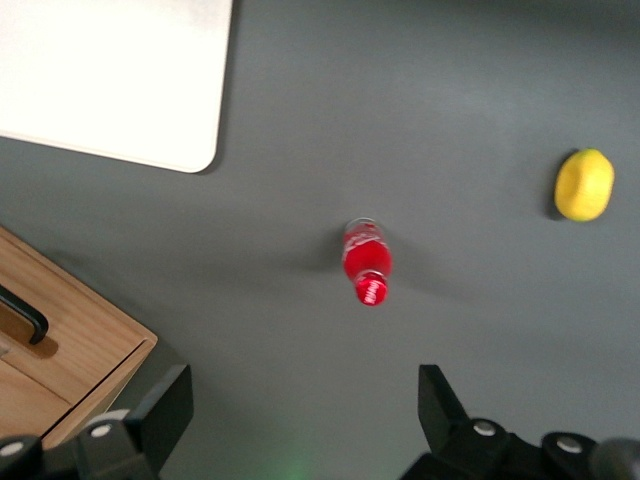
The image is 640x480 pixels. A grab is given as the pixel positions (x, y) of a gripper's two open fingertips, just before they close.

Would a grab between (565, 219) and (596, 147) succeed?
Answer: Yes

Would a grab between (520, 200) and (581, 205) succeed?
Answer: No

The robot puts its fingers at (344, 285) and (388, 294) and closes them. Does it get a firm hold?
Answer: Yes

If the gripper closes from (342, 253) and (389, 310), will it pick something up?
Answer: Yes

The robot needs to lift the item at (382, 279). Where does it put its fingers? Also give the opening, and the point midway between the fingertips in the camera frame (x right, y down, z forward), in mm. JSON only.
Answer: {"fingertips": [[342, 269], [399, 275]], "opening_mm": 55, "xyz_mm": [44, 30, 364]}

